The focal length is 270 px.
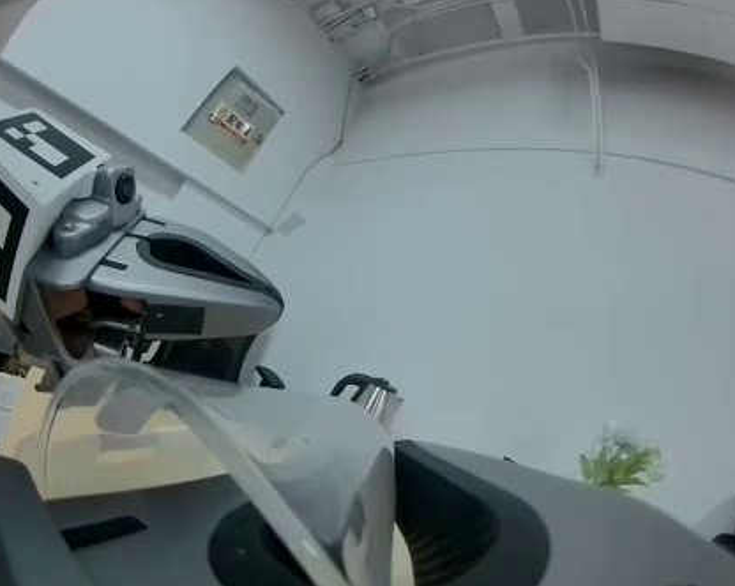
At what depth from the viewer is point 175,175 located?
4.544 ft

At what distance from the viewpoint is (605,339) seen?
634 mm

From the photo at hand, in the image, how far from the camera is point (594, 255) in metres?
0.74

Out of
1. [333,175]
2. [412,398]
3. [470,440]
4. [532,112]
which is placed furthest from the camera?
[333,175]

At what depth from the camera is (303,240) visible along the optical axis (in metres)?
1.76

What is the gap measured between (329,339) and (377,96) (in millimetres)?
2041

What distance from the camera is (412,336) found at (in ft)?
3.37

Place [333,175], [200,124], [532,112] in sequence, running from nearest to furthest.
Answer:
[532,112] < [200,124] < [333,175]

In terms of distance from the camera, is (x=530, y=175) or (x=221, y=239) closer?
(x=530, y=175)

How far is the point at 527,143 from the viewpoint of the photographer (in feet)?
3.45

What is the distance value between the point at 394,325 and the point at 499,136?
42.06 inches

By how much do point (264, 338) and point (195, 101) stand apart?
1.54m

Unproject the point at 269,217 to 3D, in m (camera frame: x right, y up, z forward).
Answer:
(-0.697, 0.540, 1.837)

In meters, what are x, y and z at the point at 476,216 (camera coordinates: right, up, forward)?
(0.458, 0.333, 1.074)

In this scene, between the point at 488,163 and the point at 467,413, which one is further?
the point at 488,163

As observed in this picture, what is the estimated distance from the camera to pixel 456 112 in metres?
1.40

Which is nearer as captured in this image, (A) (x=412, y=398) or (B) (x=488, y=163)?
(A) (x=412, y=398)

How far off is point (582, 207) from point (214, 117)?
200.0cm

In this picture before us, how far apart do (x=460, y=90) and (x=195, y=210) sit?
72.13 inches

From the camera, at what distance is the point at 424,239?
3.869 feet

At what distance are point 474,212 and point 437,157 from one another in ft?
1.53

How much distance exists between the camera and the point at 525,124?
1.10 metres

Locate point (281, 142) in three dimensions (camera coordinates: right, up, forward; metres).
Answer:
(-0.614, 1.087, 1.767)
